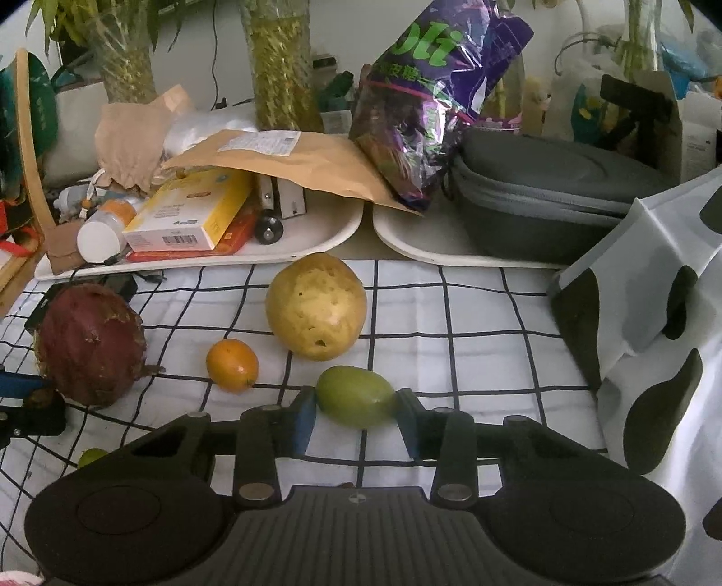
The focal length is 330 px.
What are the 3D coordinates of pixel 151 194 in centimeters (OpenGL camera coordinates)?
(-22.3, 13.1, -30.4)

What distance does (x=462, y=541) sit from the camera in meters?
0.041

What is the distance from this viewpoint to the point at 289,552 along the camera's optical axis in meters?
0.040

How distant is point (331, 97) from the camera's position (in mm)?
528

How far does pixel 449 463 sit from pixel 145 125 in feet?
1.393

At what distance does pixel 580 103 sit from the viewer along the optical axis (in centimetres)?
25.1

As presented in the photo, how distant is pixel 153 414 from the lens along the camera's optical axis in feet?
0.554

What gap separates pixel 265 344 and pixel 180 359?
0.195 ft

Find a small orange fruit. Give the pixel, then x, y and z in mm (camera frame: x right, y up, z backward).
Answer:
(232, 365), at (-65, -27, -169)

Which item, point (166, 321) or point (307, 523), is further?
point (166, 321)

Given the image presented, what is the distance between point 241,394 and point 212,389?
0.020 meters

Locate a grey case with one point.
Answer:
(541, 199)

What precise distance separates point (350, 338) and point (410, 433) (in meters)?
0.073

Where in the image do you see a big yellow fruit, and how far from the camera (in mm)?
[316, 305], 161 mm

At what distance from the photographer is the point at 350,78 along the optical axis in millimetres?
540

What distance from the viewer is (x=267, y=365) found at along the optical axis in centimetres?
19.0

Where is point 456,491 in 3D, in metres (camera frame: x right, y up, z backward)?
(0.019, -0.034, -0.056)

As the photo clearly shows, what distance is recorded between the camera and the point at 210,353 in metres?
0.173

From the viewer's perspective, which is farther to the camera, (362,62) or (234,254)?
(362,62)

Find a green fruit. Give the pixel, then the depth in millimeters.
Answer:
(356, 396), 145 millimeters

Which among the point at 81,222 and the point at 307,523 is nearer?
the point at 307,523

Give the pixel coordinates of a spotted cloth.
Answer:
(654, 343)
